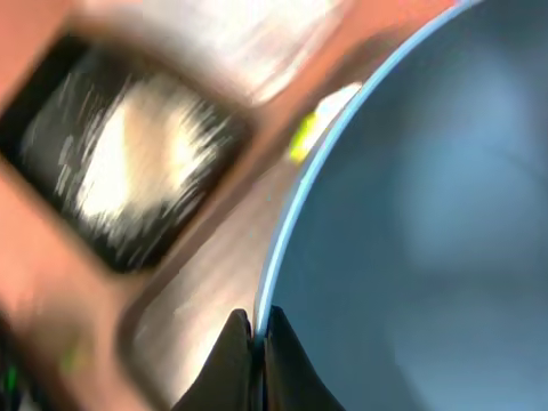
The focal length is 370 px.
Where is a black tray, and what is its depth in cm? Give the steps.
Pixel: (121, 144)
Endpoints: (59, 213), (170, 69)
Size in pixels = √((170 − 59)² + (213 − 69)²) = 182 px
Physical size ≈ 20.4 cm
Distance = focal length × physical size / size in pixels = 370 × 20.4 / 182 = 41.5 cm
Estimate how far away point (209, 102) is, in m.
0.39
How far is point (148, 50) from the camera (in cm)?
43.4
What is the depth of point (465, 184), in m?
0.13
